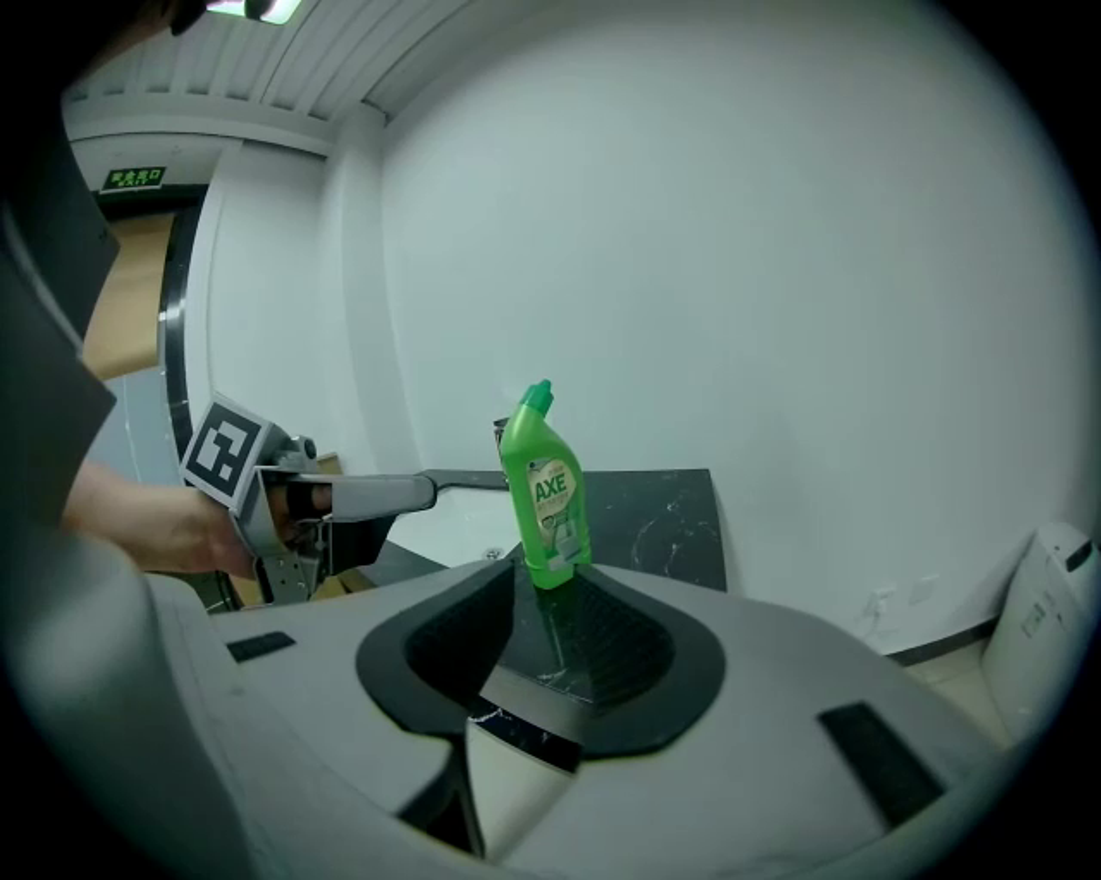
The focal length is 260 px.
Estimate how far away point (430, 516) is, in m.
0.578
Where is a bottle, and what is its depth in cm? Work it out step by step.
Location: (546, 499)
Endpoints: (510, 494), (582, 476)
Apparent size = √((582 - 510)² + (494 - 476)²) = 74 px
Actual size ≈ 8.3 cm
Depth = focal length × actual size / apparent size = 260 × 8.3 / 74 = 29.2 cm
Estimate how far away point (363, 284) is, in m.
0.790
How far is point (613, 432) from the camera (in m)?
0.612
